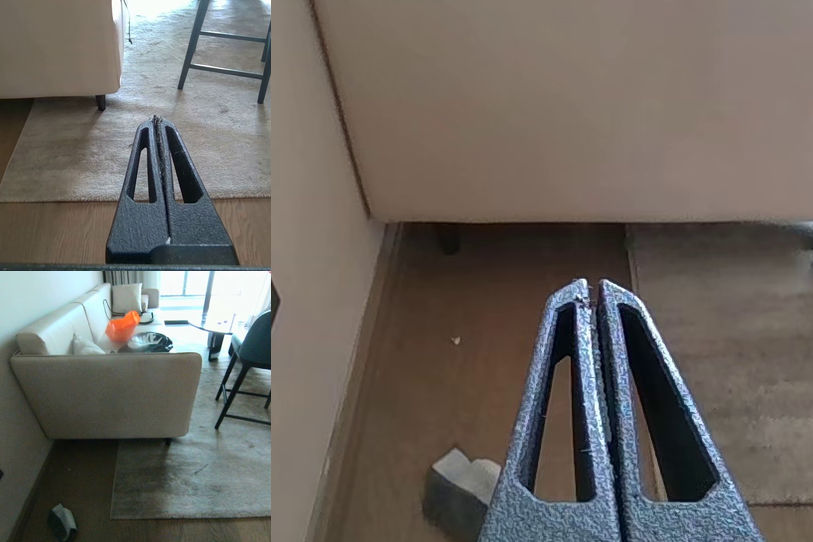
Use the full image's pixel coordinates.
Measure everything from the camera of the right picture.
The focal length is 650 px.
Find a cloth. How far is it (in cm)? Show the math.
Pixel: (461, 485)
Opposite edges: (442, 533), (469, 458)
Size in pixels = √((469 - 442)² + (533 - 458)²) = 80 px
Real size ≈ 10.3 cm
Depth = focal length × real size / size in pixels = 650 × 10.3 / 80 = 83.7 cm
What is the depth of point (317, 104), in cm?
73.8
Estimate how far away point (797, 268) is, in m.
1.089
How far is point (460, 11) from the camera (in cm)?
72.5
